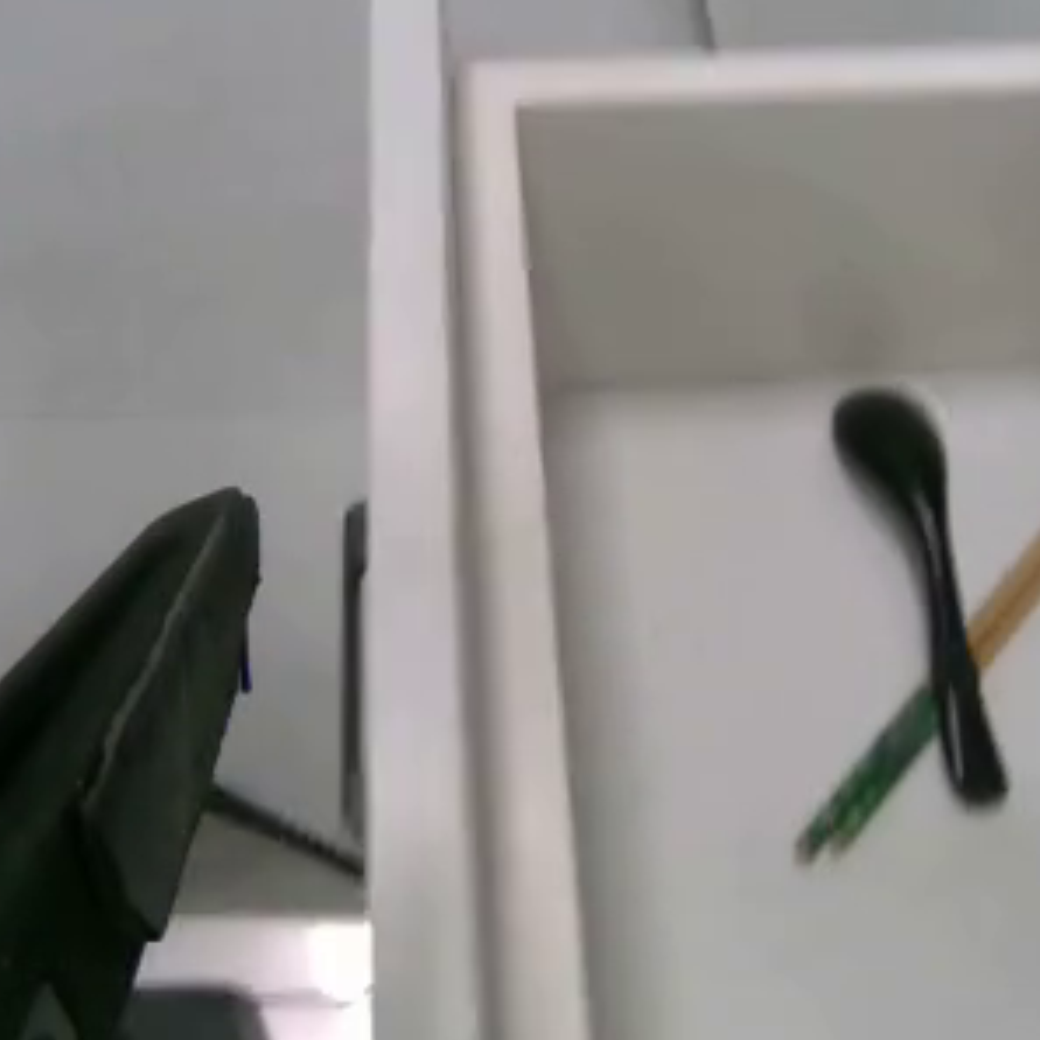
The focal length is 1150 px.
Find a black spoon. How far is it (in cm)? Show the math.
Position in the image: (884, 428)
Opposite edges: (870, 391), (1005, 789)
Size in pixels = √((1005 - 870)² + (789 - 391)²) = 420 px
Real size ≈ 15.0 cm
Distance from the camera = focal length × real size / size in pixels = 1150 × 15.0 / 420 = 41.1 cm
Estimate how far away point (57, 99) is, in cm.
93.7
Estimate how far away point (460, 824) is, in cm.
22.2
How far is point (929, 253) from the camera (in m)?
0.385
